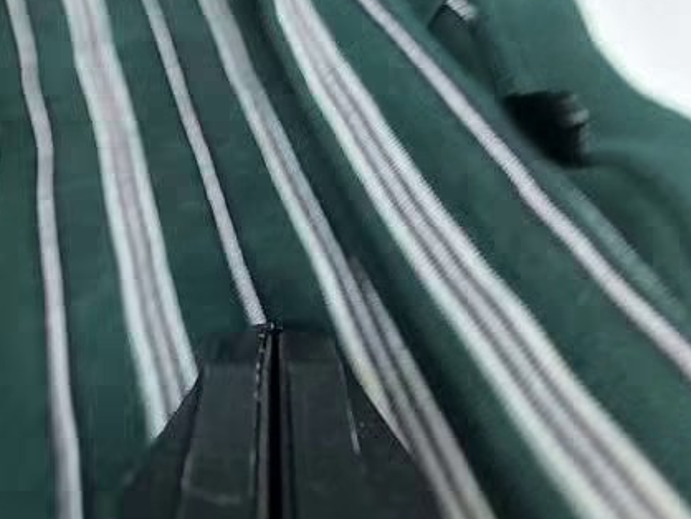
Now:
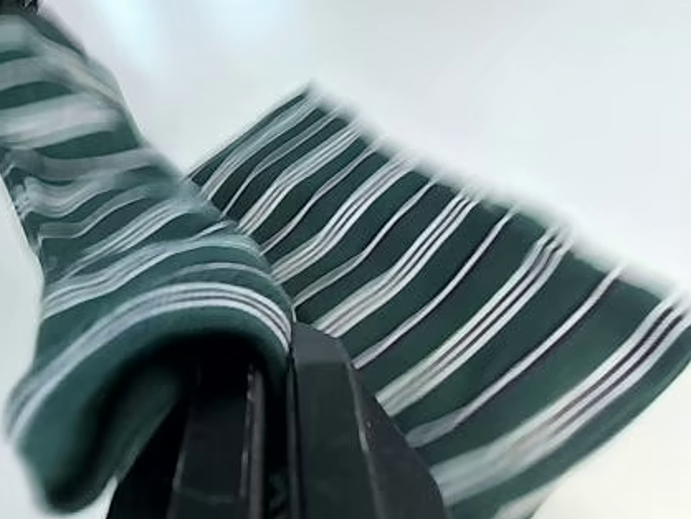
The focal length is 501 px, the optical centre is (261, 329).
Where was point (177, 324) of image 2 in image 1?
moved
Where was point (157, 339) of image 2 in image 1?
moved
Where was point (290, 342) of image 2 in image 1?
on the gripper
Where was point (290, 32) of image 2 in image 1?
out of view
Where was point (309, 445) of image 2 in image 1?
on the gripper
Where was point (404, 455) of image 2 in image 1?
on the gripper
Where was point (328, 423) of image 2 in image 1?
on the gripper
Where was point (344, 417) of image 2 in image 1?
on the gripper
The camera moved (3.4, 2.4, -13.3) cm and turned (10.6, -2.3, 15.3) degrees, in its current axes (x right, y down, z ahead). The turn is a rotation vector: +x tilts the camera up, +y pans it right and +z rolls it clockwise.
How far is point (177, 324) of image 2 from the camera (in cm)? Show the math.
Match in image 1: it moved, so can't triangulate
Depth ≈ 7.0 cm
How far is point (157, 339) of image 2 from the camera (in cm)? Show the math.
Match in image 1: it moved, so can't triangulate
Depth ≈ 7.0 cm
